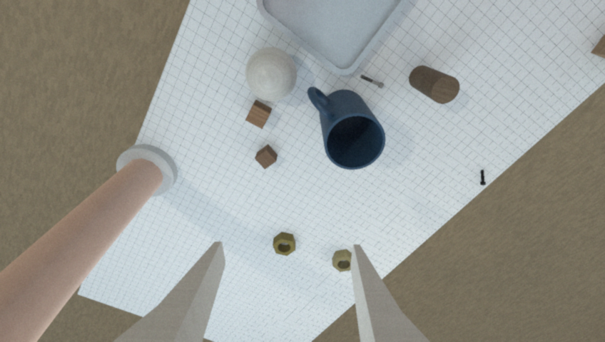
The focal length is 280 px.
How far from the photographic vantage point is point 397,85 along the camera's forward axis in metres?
0.401

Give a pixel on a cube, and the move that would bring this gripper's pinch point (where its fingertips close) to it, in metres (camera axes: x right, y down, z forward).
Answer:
[258,114], offset (-0.054, -0.120, 0.257)

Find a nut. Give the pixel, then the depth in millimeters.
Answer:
(283, 247), 542 millimeters

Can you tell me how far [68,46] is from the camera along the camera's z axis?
97.2 cm

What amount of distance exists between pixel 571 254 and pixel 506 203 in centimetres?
54.1

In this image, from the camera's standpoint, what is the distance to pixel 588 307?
163.5cm

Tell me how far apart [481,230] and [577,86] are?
1146mm

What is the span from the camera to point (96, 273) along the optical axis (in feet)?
1.933

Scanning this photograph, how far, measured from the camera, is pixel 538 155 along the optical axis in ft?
3.826

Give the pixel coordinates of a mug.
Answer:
[350,133]

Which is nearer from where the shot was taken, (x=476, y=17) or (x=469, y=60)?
(x=476, y=17)

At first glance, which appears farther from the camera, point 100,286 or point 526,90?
point 100,286

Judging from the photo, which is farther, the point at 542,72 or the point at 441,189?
the point at 441,189

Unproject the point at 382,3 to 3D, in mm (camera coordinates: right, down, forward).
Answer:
(100, -209, 350)

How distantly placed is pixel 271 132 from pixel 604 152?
148.3cm

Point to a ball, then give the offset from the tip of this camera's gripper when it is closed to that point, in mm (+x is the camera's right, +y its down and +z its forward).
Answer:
[271, 73], offset (-29, -156, 194)

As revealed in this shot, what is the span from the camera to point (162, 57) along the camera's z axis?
988 mm

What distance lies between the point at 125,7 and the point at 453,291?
78.19 inches

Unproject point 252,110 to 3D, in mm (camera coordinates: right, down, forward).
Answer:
(-70, -85, 392)

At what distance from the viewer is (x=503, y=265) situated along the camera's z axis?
1.473m

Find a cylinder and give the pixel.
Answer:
[434, 84]

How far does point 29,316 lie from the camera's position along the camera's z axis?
21.9cm

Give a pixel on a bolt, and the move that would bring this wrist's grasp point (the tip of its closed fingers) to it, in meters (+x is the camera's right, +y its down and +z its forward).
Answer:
[372,81], offset (0.106, -0.166, 0.255)
